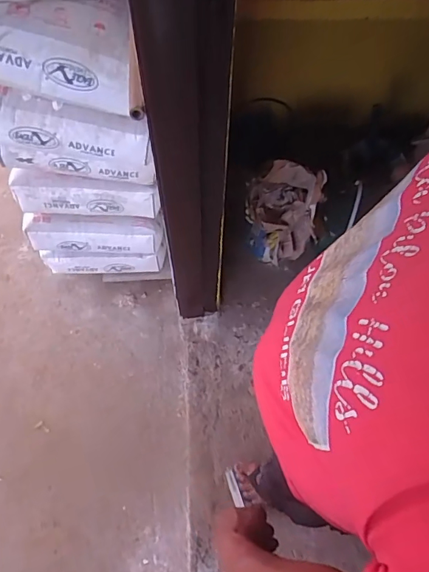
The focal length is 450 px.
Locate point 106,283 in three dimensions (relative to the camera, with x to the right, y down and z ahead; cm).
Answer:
(-38.2, -1.0, 158.8)

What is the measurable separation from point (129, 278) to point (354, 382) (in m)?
1.334

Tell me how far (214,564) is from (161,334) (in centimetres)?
69.8

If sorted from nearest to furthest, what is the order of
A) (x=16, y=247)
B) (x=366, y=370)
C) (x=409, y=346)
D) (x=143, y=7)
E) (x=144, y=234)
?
(x=409, y=346) → (x=366, y=370) → (x=143, y=7) → (x=144, y=234) → (x=16, y=247)

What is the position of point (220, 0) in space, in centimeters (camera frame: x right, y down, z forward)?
(0.6, -32.0, 50.6)

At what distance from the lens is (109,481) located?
138.7cm

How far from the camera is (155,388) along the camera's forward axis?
149.4 centimetres

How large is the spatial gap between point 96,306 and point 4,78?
0.870 m

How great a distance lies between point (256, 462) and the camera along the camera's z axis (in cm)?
129.5

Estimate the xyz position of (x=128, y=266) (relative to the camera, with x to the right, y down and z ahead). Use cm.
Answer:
(-27.7, -6.4, 145.3)

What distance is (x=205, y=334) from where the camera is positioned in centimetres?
147.8

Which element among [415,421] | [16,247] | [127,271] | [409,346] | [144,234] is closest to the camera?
[415,421]

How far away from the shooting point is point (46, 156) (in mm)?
1035

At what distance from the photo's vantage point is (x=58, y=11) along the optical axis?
0.774m

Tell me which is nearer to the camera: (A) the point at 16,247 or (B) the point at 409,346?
(B) the point at 409,346

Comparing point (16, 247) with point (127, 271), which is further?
point (16, 247)

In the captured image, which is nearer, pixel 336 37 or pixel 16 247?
pixel 336 37

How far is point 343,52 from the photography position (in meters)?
1.424

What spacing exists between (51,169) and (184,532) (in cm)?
104.8

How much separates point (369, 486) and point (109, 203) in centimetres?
109.5

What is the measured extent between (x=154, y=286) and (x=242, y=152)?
73.2 centimetres

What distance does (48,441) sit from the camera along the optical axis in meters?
1.414

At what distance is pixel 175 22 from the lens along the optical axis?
603mm
